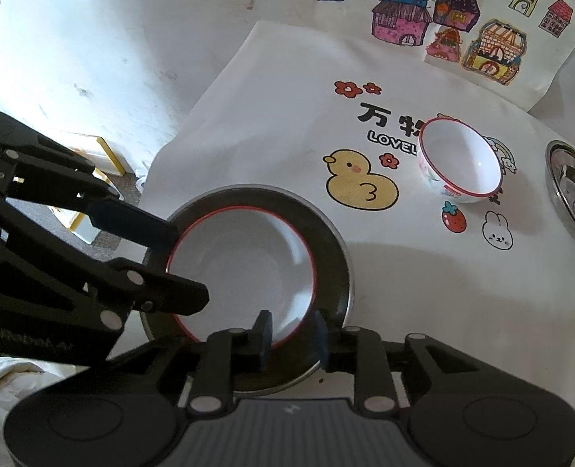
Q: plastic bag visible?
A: nope
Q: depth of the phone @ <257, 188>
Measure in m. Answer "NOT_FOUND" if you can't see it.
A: NOT_FOUND
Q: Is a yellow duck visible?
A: yep
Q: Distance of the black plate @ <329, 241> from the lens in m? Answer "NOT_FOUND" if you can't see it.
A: Looks like 0.150 metres.
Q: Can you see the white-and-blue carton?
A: nope
